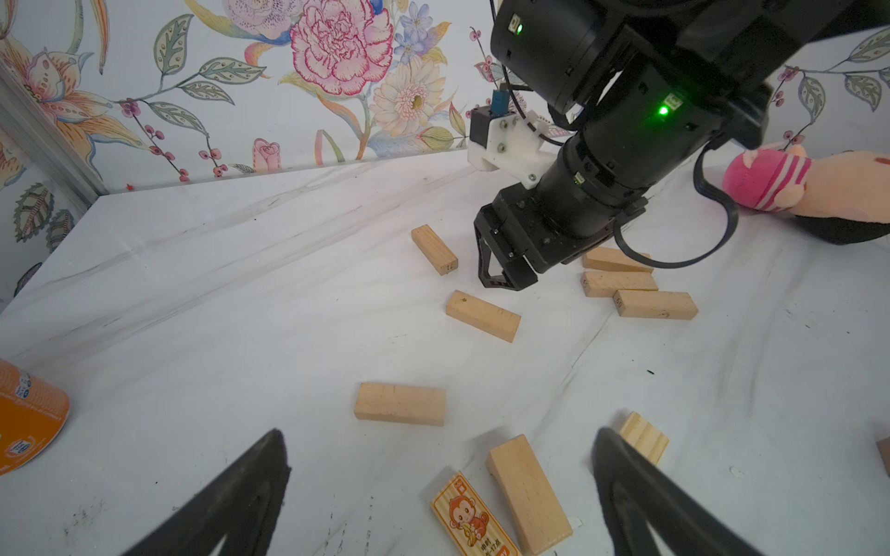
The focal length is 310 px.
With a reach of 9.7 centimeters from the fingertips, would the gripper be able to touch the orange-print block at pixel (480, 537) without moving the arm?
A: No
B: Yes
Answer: A
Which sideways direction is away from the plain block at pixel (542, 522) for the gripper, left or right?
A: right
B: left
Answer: B
